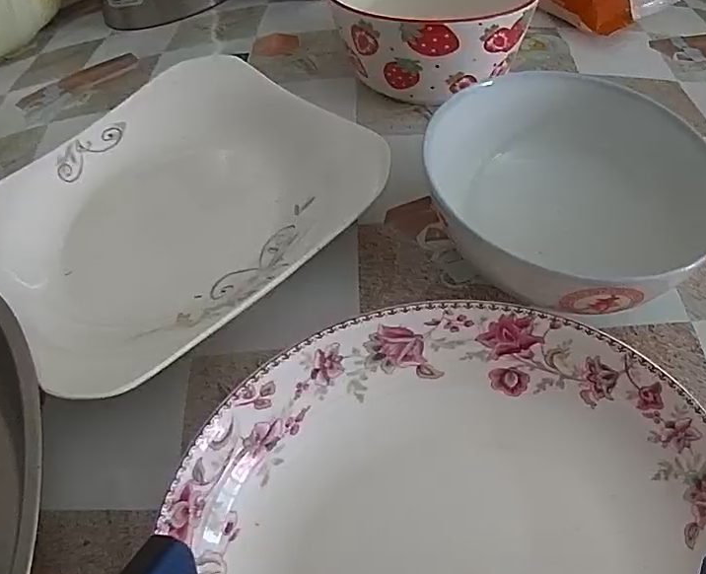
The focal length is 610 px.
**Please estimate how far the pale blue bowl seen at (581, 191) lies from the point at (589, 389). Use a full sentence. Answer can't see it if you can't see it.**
A string stretched from the pale blue bowl seen at (581, 191) to the point at (589, 389) would measure 3.7 inches.

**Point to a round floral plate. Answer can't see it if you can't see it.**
(462, 556)

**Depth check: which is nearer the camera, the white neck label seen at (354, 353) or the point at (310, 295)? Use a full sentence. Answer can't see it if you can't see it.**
can't see it

